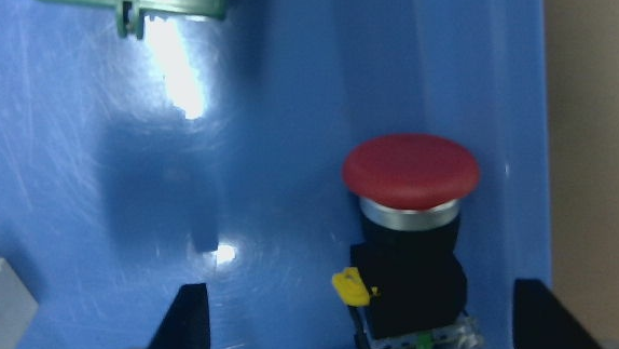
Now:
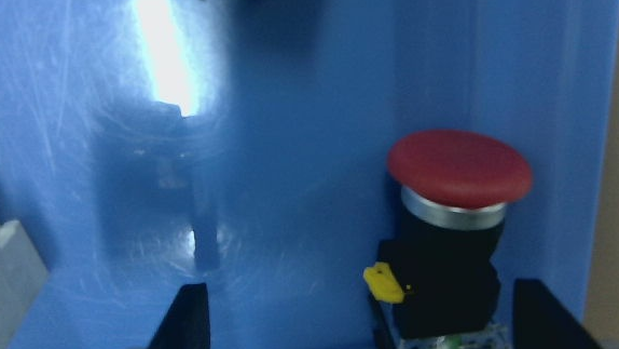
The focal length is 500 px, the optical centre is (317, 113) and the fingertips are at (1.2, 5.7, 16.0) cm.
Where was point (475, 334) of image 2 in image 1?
[445, 328]
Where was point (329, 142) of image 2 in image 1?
[289, 155]
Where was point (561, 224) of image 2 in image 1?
[516, 214]
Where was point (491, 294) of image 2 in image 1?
[458, 288]
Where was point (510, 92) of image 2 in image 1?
[454, 91]
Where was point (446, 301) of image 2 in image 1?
[413, 300]
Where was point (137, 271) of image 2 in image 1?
[122, 297]
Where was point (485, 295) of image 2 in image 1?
[453, 290]
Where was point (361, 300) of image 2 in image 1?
[340, 305]
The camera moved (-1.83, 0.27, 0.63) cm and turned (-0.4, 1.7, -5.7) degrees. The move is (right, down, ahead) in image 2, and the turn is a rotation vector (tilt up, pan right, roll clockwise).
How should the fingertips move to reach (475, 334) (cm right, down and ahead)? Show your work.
Match in image 1: (445, 328)
Lens distortion: small
Corrected for the turn = (445, 328) rotated by (0.4, -1.7, 5.7) degrees = (407, 333)
Parallax in x = 407 - 475 = -68 px
Pixels from centre = 407 - 317 = 90 px
Depth = (focal length × move right - pixels from centre × move ahead) / parallax = (500 × (-1.83) - 90 × 0.63) / (-68) = (-915 - 56.7) / (-68) = -971.7 / (-68) = 14.3 cm
Right of the camera = (x - centre x) × depth / focal length = (475 - 317) × 14.3 / 500 = 4.5 cm
Down from the camera = (y - centre y) × depth / focal length = (334 - 113) × 14.3 / 500 = 6.3 cm
From the fingertips = (right, down, depth) - fingertips = (4.5, 6.3, 14.3) - (1.2, 5.7, 16.0) = (3.3, 0.6, -1.7) cm
Would the fingertips close on that exact spot? maybe
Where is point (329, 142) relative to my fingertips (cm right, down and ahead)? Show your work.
Match in image 1: (289, 155)
Lens distortion: small
Corrected for the turn = (289, 155) rotated by (0.4, -1.7, 5.7) degrees = (270, 148)
Parallax in x = 270 - 329 = -59 px
Pixels from centre = 270 - 317 = -47 px
Depth = (focal length × move right - pixels from centre × move ahead) / parallax = (500 × (-1.83) - (-47) × 0.63) / (-59) = (-915 - (-29.61)) / (-59) = -885.39 / (-59) = 15.0 cm
Right of the camera = (x - centre x) × depth / focal length = (329 - 317) × 15.0 / 500 = 0.4 cm
Down from the camera = (y - centre y) × depth / focal length = (142 - 113) × 15.0 / 500 = 0.9 cm
From the fingertips = (right, down, depth) - fingertips = (0.4, 0.9, 15.0) - (1.2, 5.7, 16.0) = (-0.8, -4.8, -1.0) cm
Would the fingertips close on that exact spot? no
